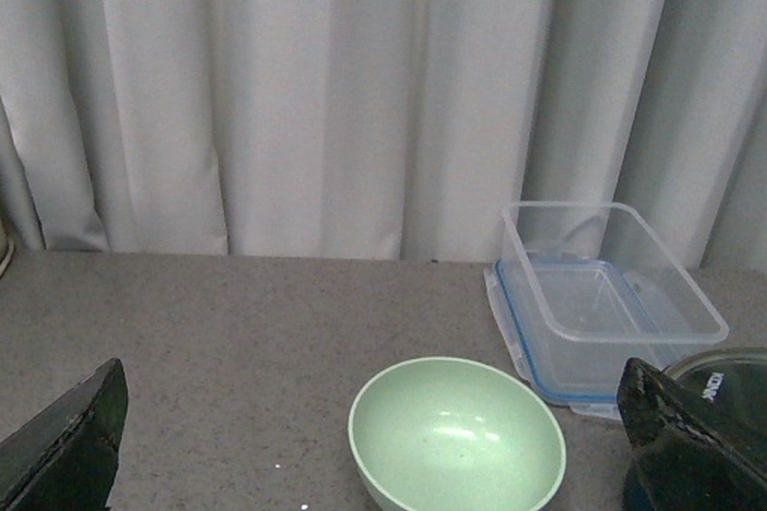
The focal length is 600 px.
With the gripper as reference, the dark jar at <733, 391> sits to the right.
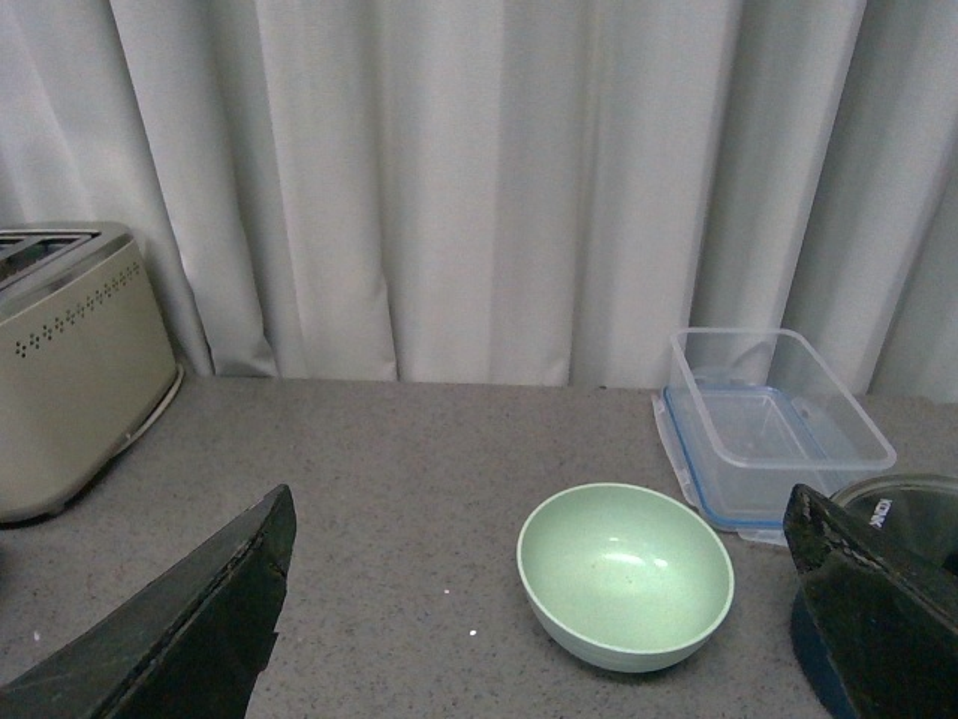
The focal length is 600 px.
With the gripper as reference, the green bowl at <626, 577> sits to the right.
